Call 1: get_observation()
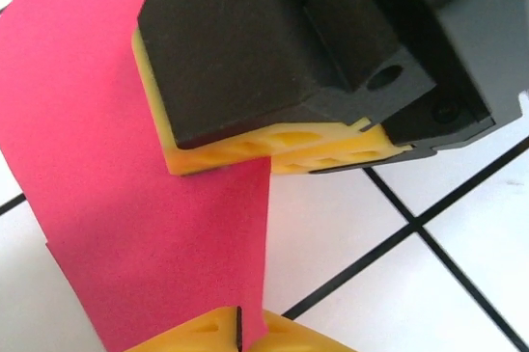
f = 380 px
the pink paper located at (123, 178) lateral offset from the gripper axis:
left: 0.048 meters
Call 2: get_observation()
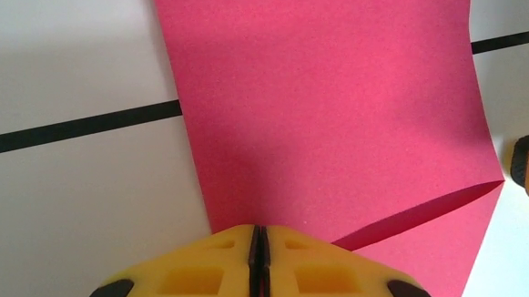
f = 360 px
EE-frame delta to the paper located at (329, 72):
right: 0.020 meters, then up: 0.037 meters, then forward: 0.027 meters
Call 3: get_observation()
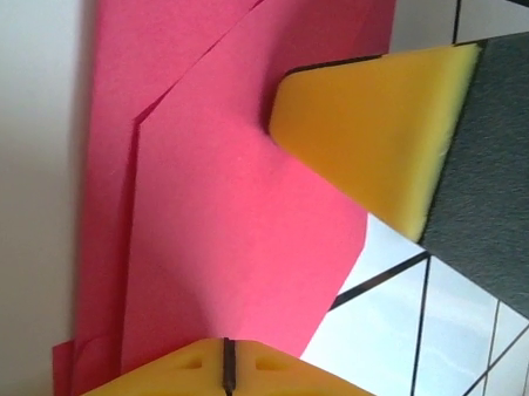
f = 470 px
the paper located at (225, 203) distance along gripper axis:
0.021 meters
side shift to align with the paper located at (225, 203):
left: 0.001 meters
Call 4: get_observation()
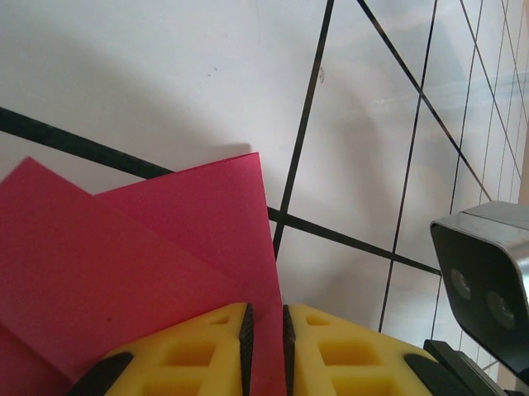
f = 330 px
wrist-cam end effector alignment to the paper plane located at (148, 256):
left: 0.027 meters, then up: 0.029 meters
